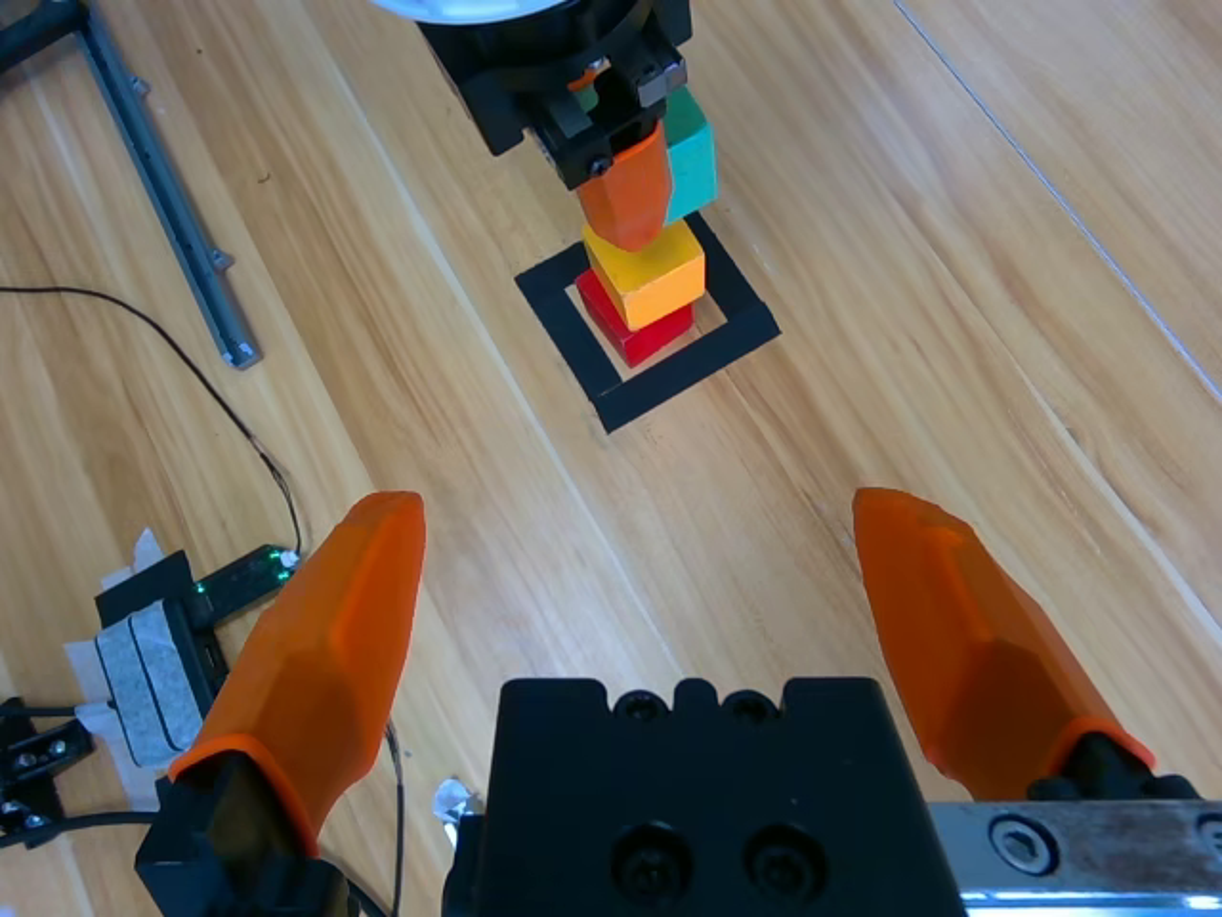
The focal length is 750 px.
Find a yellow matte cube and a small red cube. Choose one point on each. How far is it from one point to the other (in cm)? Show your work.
Yellow matte cube: at (652, 281), depth ≈ 30.6 cm
Small red cube: at (634, 344), depth ≈ 37.2 cm
Offset in the image plane ≈ 1.5 cm
Depth offset = 37.2 − 30.6 = 6.6 cm
Straight-line distance = √(offset in the image plane² + depth offset²) = √(1.5² + 6.6²) = 6.8 cm
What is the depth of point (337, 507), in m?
0.392
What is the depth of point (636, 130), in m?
0.207
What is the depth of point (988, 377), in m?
0.363
